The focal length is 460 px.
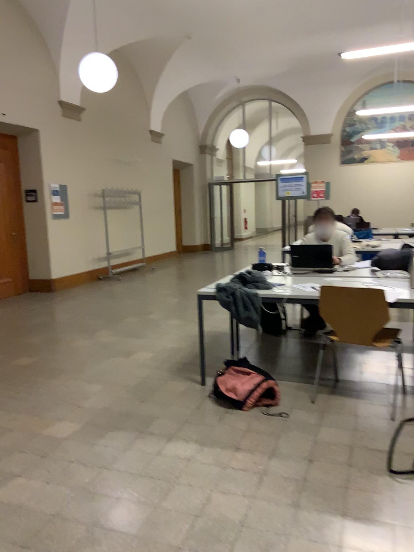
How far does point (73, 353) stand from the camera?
4230 mm

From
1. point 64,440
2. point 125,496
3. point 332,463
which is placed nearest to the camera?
point 125,496

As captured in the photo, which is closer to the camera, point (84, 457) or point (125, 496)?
point (125, 496)

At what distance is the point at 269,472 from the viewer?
2.29 metres

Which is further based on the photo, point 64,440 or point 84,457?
point 64,440

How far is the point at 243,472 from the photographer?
7.54ft

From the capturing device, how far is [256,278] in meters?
3.51

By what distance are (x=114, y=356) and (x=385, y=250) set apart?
2.59 metres

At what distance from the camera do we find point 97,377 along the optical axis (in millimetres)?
3631

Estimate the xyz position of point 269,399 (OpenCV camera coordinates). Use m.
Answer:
(0.42, 0.86, 3.04)

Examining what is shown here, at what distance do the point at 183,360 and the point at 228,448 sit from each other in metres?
1.53

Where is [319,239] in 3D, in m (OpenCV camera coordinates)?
(1.10, -0.30, 4.46)

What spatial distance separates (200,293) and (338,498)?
1678 millimetres

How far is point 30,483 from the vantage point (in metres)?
2.24

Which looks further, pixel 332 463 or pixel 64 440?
pixel 64 440

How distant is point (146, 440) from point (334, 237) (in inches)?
106

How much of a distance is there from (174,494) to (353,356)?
2.29 meters

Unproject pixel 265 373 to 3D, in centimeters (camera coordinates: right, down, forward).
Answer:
(43, 75, 333)

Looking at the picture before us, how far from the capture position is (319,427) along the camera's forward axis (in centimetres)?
275

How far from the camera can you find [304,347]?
425 centimetres

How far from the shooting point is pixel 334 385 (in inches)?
132

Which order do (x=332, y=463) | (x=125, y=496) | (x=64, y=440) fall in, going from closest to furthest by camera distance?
(x=125, y=496) → (x=332, y=463) → (x=64, y=440)

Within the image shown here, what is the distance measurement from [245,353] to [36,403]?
6.06 feet
